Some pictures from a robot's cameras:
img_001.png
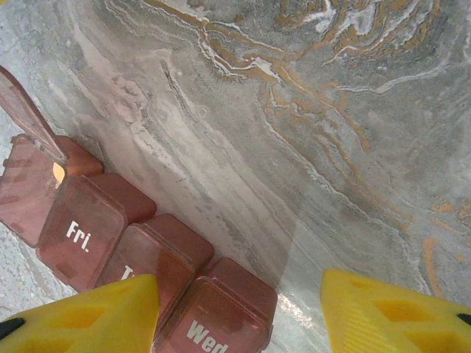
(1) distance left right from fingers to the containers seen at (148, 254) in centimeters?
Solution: It comes to 3.0 cm left.
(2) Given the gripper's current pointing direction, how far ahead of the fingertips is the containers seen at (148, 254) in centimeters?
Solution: 0.5 cm or so.
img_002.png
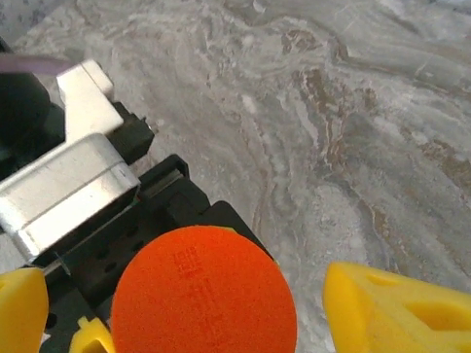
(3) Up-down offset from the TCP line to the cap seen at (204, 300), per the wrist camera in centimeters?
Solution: Roughly 0.9 cm down.
